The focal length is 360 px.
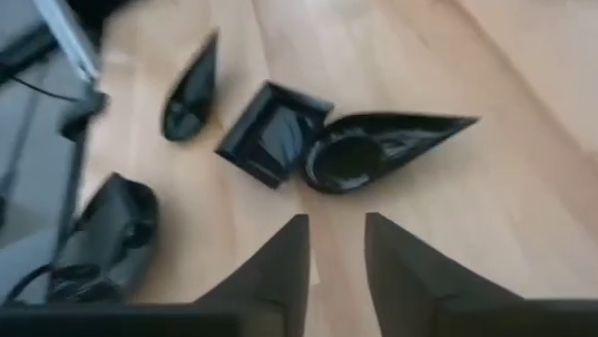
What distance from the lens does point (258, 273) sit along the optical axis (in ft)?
0.219

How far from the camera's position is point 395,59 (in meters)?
0.232

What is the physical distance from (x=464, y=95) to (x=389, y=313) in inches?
6.15

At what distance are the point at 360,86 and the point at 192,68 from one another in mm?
142

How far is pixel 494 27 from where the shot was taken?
21.2 cm

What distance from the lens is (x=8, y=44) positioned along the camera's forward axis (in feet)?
1.673

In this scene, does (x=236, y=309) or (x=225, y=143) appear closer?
(x=236, y=309)

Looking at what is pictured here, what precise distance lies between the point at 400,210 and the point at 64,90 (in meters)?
0.420

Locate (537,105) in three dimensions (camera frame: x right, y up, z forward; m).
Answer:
(0.121, 0.032, 0.180)

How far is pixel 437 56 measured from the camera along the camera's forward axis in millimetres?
220

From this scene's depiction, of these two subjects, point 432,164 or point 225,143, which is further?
point 225,143

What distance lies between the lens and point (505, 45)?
0.204 meters

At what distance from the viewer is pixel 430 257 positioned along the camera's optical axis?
7.5cm

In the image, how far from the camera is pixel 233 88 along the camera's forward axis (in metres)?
0.289

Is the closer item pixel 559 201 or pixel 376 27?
pixel 559 201

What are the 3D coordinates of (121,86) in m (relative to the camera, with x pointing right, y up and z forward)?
(-0.180, 0.083, 0.367)

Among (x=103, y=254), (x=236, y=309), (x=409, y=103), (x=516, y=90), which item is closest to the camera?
(x=236, y=309)

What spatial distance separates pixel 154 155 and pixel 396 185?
7.77 inches

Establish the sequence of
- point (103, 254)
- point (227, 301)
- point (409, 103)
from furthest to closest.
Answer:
1. point (103, 254)
2. point (409, 103)
3. point (227, 301)

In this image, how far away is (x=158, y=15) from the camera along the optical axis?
0.403 metres

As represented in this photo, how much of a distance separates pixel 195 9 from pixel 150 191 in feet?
0.733

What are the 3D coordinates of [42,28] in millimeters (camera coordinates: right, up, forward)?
(-346, 189, 488)

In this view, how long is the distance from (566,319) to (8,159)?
277.7cm
